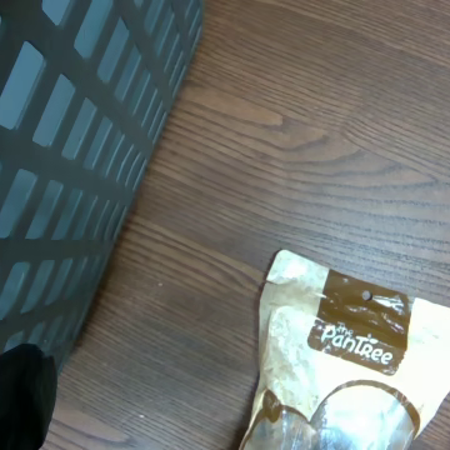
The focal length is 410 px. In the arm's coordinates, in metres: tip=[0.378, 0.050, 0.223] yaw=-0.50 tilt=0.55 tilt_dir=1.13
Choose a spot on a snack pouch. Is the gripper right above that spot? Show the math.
Snack pouch: at (363, 345)
Going straight down, the gripper lands at: (252, 296)
Offset right in the image ≈ 0.082 m
Offset up in the image ≈ -0.033 m
Image right, in the arm's axes = (cos(yaw), sin(yaw)) = (cos(-0.50), sin(-0.50)) = (0.878, -0.479)
Image up, in the arm's axes = (-sin(yaw), cos(yaw)) = (0.479, 0.878)
Move = offset right * image right + offset up * image up = 0.082 * (0.878, -0.479) + (-0.033) * (0.479, 0.878) = (0.056, -0.068) m
Target = tip + move = (0.378, 0.050) + (0.056, -0.068) = (0.434, -0.018) m
Distance to move = sqrt(0.056^2 + (-0.068)^2) = 0.088 m
Lined up (within 0.02 m)? 0.088 >= 0.02, so no
